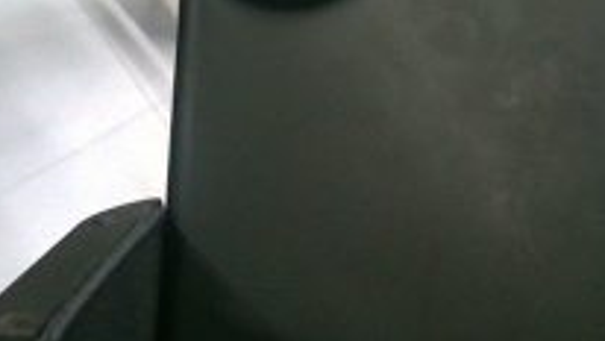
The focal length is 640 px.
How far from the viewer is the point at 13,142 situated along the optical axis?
33.4cm

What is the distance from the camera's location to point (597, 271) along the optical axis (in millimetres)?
78

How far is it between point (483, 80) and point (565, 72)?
0.011 meters

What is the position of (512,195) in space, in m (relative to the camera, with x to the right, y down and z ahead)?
(0.027, 0.003, 0.080)

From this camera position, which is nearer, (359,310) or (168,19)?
(359,310)

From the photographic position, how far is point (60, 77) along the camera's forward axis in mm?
358

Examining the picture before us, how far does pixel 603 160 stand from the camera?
80mm

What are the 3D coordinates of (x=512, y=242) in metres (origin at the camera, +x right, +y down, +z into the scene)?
(0.027, 0.009, 0.080)

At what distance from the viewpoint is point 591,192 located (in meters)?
0.079

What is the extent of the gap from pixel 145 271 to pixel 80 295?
14mm

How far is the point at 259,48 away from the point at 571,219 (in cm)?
4.7

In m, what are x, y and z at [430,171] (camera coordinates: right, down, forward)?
(0.017, 0.000, 0.082)

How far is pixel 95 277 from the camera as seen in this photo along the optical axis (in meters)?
0.070

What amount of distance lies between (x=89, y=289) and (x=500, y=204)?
0.163ft

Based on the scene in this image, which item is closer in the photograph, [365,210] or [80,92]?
[365,210]

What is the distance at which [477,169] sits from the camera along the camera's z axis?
81 millimetres

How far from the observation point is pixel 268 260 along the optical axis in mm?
84

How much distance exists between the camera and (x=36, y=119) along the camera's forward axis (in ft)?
1.116
